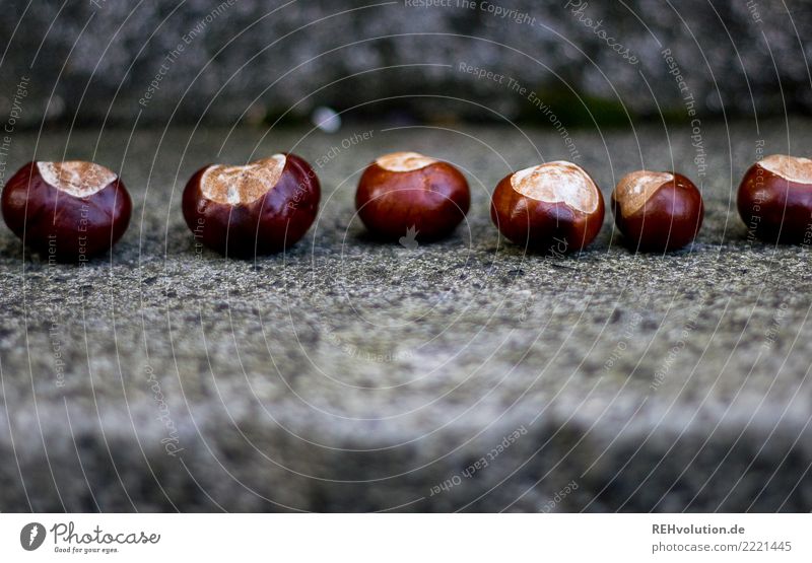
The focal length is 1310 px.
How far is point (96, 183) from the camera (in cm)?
32.8
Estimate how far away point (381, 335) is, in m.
0.283
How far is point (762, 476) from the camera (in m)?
0.252
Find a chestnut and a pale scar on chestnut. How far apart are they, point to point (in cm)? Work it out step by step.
Chestnut: pixel (252, 205), depth ≈ 32.2 cm
Pale scar on chestnut: pixel (557, 185), depth ≈ 32.1 cm
Gap in the image plane ≈ 7.5 cm
Depth gap = 32.2 - 32.1 = 0.1 cm
Straight-line distance = √(gap in the image plane² + depth gap²) = √(7.5² + 0.1²) = 7.5 cm
